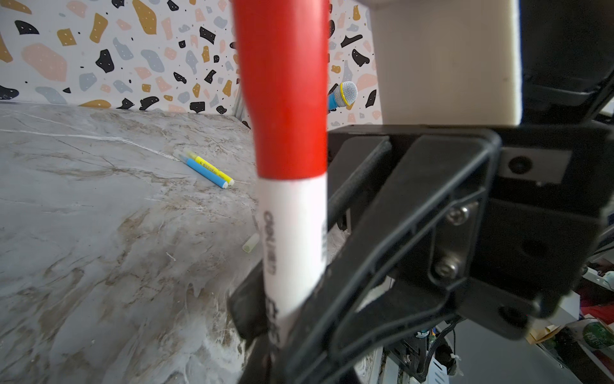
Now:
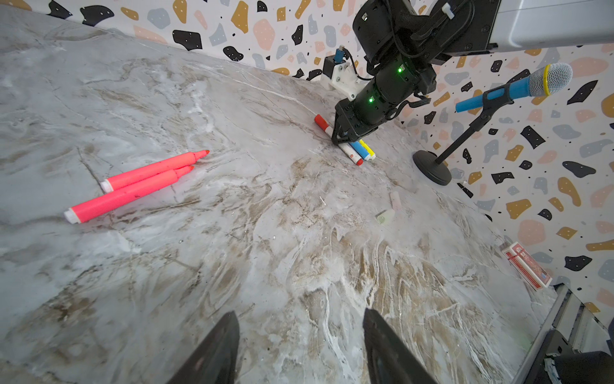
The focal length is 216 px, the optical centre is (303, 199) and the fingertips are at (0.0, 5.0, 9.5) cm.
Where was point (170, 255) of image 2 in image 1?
out of view
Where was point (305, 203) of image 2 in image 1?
[144, 270]
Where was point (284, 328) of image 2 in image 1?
out of view
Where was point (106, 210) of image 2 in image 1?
out of view
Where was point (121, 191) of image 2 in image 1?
out of view
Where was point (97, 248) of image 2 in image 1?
out of view
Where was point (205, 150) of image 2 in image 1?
out of view
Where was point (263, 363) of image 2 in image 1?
out of view
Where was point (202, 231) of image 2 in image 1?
out of view
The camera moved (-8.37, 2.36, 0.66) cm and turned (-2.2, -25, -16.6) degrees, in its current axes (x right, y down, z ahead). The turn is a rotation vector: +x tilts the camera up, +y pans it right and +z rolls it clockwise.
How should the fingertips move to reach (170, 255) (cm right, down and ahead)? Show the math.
Same point in image 1: out of view, so can't triangulate
Estimated depth ≈ 21.3 cm
Right of the camera ≈ -13.1 cm
Down from the camera ≈ 5.1 cm
From the fingertips = (right, down, depth) − fingertips = (-13.1, 5.1, 21.3) − (0.0, 5.0, 9.5) = (-13.1, 0.1, 11.8) cm
Between the fingers? no
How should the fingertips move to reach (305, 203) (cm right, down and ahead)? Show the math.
Same point in image 1: (144, 270)
Lens distortion: small
With the camera's turn undone = (144, 270) rotated by (2.2, 25, 16.6) degrees = (250, 222)
Shift in x = 250 − 305 = -55 px
Pixels from centre = 250 − 303 = -53 px
Depth = (focal length × move right − pixels from centre × move ahead) / shift = (216 × (-8.37) − (-53) × 0.66) / (-55) = (-1807.92 − (-34.98)) / (-55) = -1772.94 / (-55) = 32.2 cm
Right of the camera = (x − centre x) × depth / focal length = (305 − 303) × 32.2 / 216 = 0.3 cm
Down from the camera = (y − centre y) × depth / focal length = (203 − 199) × 32.2 / 216 = 0.6 cm
From the fingertips = (right, down, depth) − fingertips = (0.3, 0.6, 32.2) − (0.0, 5.0, 9.5) = (0.3, -4.4, 22.7) cm
Between the fingers? no
